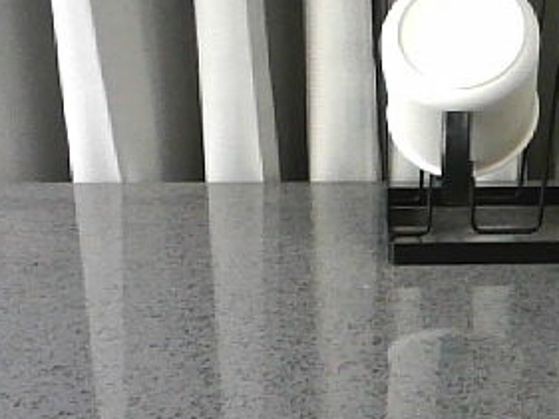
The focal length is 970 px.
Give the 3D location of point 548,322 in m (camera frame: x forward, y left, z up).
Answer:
(0.494, -0.140, -0.059)

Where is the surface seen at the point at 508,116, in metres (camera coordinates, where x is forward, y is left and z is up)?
(0.537, -0.127, 0.052)

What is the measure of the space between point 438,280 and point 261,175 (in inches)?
10.24

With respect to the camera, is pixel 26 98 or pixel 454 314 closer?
pixel 454 314

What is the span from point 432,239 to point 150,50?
295 millimetres

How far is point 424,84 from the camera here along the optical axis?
52.2 centimetres

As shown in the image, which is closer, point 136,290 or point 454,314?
point 454,314

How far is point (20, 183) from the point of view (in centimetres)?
83.2

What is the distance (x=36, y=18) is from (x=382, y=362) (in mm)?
475

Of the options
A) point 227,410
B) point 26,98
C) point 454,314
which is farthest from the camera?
point 26,98

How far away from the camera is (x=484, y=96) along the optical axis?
0.513 metres

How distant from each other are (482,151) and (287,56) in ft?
0.868

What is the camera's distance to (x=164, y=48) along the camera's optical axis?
79.3 cm

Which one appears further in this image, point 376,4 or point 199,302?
point 376,4

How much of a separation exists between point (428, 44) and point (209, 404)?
232 millimetres

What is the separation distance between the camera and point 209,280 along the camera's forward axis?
58.0 cm

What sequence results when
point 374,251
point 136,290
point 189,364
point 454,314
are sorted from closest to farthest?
point 189,364 < point 454,314 < point 136,290 < point 374,251

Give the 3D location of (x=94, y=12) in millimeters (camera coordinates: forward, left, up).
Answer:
(755, 135, 144)

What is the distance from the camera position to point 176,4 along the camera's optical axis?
790 mm

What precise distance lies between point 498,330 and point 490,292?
0.164 ft

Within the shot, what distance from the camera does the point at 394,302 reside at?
532 millimetres

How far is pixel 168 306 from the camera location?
0.543 m

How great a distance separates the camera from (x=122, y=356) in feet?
1.591
